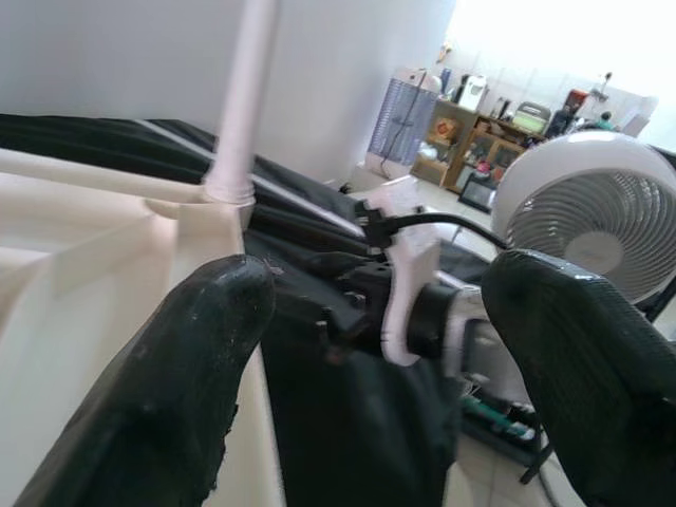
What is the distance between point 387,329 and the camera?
11.97 inches

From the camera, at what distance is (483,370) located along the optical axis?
290 millimetres

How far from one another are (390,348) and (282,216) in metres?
0.34

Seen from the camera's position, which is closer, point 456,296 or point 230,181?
point 456,296

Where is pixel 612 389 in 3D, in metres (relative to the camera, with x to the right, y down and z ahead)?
(0.040, 0.020, 0.061)

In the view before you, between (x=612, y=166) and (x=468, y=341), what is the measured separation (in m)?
0.36

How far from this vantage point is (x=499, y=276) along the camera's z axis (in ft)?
0.31

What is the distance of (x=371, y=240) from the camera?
28.4 cm

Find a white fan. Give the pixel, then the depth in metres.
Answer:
(592, 211), 0.541 metres

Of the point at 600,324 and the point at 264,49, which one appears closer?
the point at 600,324

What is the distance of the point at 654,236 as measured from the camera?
1.664 feet

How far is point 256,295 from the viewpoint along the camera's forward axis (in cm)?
8.7

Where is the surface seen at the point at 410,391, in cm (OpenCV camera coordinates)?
(5.9, 11.3, 34.5)

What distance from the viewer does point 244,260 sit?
0.299 ft

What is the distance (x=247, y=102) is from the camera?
1.528 feet

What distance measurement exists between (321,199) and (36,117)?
414 mm

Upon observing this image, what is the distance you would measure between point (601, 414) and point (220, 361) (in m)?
0.06

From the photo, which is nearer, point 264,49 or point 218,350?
point 218,350
